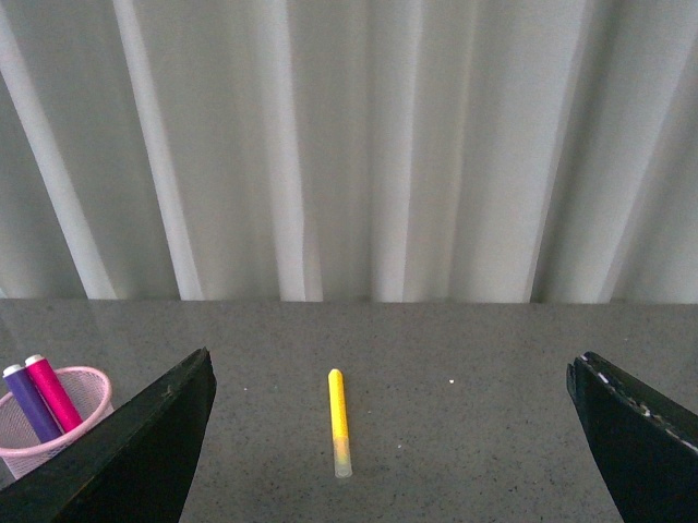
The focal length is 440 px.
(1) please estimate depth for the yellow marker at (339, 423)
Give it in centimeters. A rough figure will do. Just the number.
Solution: 43
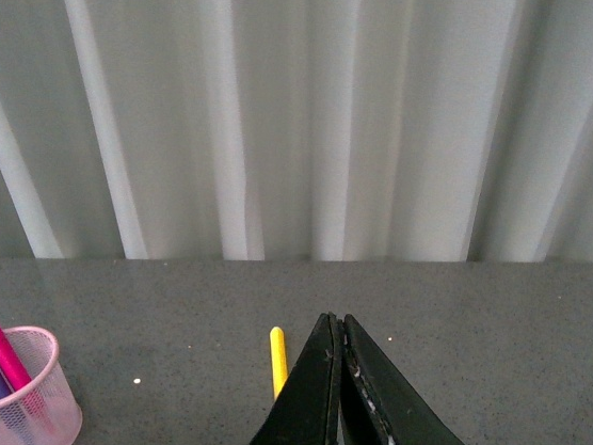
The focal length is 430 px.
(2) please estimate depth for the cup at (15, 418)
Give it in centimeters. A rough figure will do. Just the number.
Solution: 33
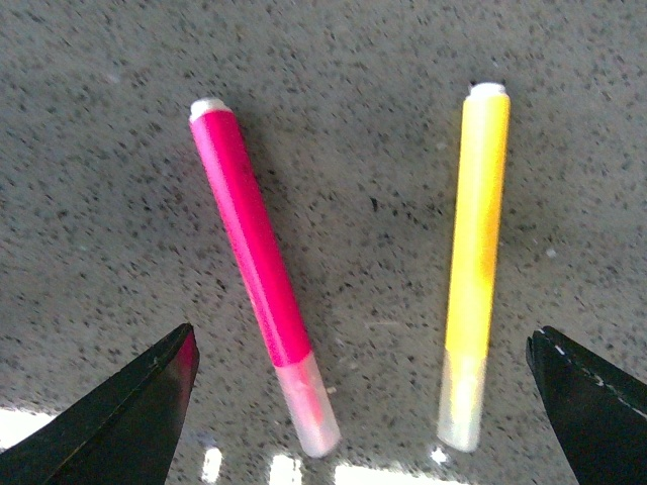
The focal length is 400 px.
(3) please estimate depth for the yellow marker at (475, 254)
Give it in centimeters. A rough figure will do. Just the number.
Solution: 14
